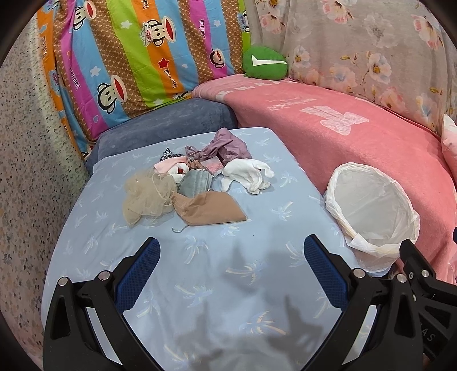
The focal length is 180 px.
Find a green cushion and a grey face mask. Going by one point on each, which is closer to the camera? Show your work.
Green cushion: at (264, 63), depth ≈ 105.1 cm
Grey face mask: at (196, 183), depth ≈ 32.2 cm
Comparison: 32.2 < 105.1
Closer: grey face mask
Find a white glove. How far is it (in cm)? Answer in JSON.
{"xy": [248, 174], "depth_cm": 35.8}
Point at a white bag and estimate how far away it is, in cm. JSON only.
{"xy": [371, 217], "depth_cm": 38.1}
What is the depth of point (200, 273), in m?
0.235
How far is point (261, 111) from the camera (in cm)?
64.1
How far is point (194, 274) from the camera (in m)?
0.234
